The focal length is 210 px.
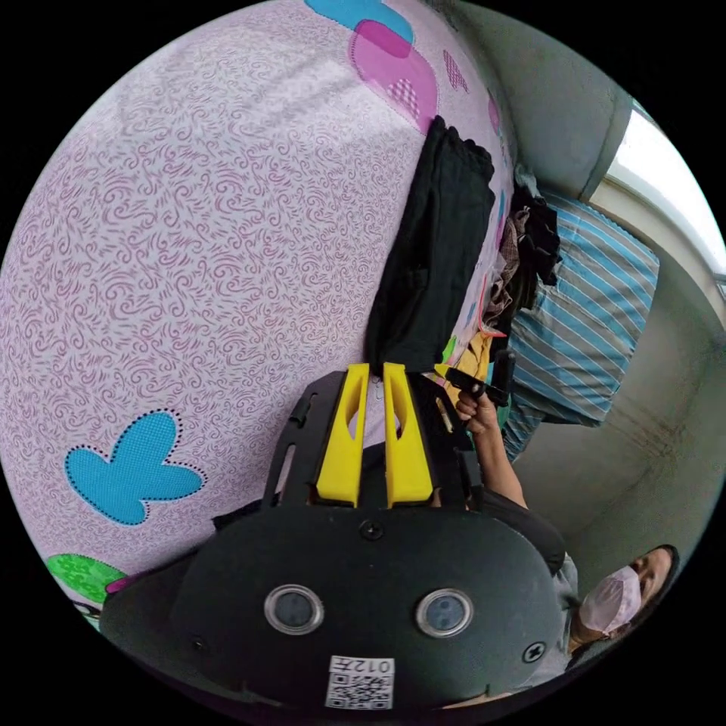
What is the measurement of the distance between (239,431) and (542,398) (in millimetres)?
1902

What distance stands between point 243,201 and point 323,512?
0.482 ft

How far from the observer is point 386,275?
0.688 feet

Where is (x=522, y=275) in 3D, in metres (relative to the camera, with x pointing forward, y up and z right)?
(0.788, 0.447, 0.754)

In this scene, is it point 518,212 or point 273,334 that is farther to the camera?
point 518,212

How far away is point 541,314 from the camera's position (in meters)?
1.07

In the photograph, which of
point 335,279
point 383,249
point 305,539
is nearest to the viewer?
point 305,539

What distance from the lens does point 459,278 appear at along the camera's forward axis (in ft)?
1.17

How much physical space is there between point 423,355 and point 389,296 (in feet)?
0.56

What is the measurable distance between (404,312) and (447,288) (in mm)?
141

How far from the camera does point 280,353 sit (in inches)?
6.10

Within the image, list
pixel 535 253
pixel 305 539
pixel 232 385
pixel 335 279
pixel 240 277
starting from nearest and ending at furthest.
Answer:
pixel 305 539 → pixel 240 277 → pixel 232 385 → pixel 335 279 → pixel 535 253

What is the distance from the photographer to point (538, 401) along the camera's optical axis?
1.34 m

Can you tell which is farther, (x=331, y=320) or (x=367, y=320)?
(x=367, y=320)

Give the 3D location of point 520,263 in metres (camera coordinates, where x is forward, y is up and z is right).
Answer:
(0.765, 0.498, 0.738)

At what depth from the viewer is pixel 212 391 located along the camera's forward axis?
4.74 inches

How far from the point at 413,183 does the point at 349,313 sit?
0.543 ft

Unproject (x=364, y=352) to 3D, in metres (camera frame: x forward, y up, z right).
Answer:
(0.246, 0.020, 0.001)

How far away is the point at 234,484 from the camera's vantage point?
162 mm

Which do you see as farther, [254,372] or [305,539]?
[254,372]

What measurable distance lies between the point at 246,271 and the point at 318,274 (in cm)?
5.6

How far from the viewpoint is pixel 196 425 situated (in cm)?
11.6

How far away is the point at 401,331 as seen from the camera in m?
0.27
